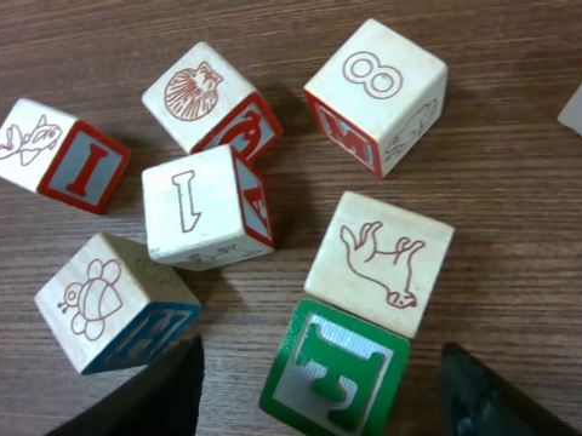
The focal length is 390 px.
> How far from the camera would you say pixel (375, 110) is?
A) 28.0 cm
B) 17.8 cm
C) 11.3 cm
C
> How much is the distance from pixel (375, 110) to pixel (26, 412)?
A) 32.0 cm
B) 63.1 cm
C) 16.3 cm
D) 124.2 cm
C
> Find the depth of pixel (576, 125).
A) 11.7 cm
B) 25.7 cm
A
